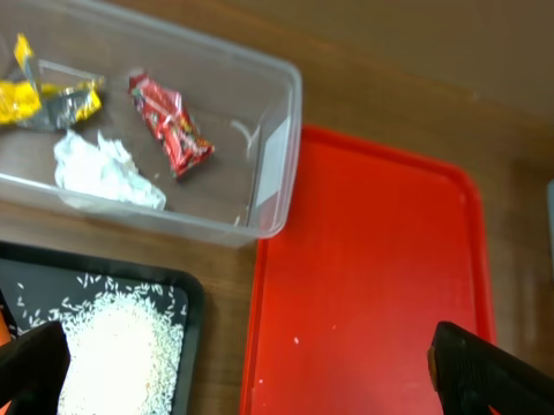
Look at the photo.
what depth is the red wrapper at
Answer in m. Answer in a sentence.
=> The distance from the camera to the red wrapper is 0.392 meters.
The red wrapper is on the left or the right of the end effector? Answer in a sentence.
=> From the hand's current position, the red wrapper is to the left.
